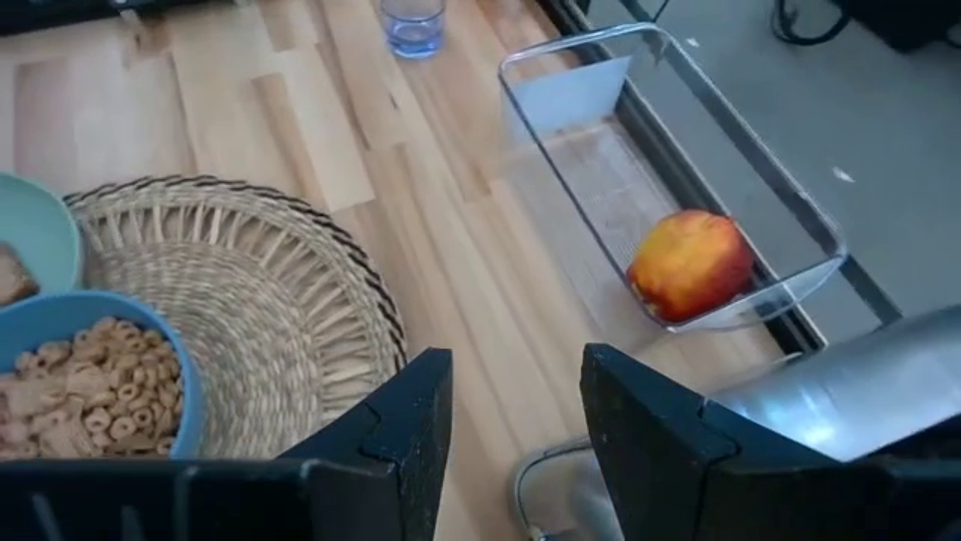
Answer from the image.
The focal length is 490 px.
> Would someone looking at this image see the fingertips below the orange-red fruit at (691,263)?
yes
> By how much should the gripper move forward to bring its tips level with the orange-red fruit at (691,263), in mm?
220 millimetres
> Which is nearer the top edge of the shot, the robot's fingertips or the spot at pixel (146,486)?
the robot's fingertips
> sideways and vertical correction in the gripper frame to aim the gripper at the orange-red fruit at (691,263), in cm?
right: 13.7 centimetres / down: 5.4 centimetres
